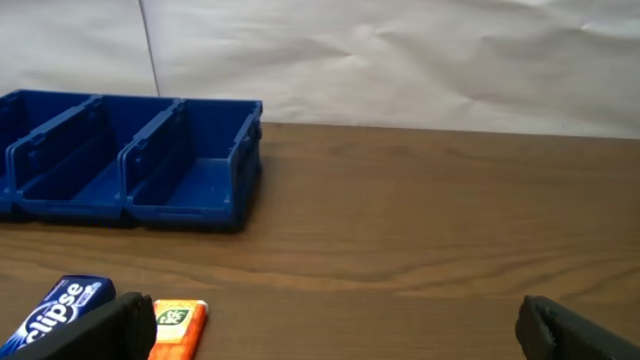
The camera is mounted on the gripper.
### depth from camera for point [244, 205]
I need it in cm. A rough figure will do.
40 centimeters

### How far does point [595, 358] sit from point [24, 43]? I need it in cm. A rough figure will do.
75 centimeters

### Between point [581, 285] and point [595, 358], which is further from where the shot was taken?
point [581, 285]

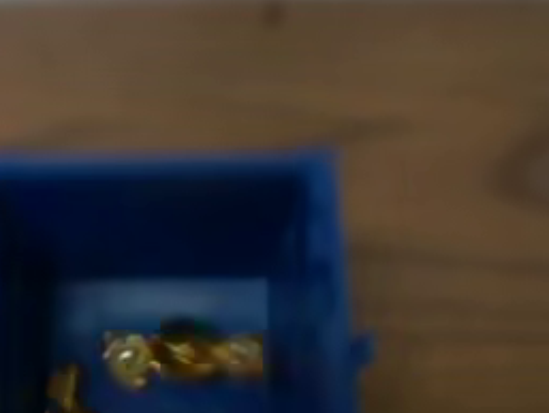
### depth from camera for point [304, 78]
I need it in cm. A rough figure will do.
29 centimeters

### How far does point [387, 300] sit from point [157, 165]? I need it in cm. A rough figure will do.
11 centimeters

### Between point [157, 165] and point [283, 379], which is further from where the shot was taken?
point [283, 379]

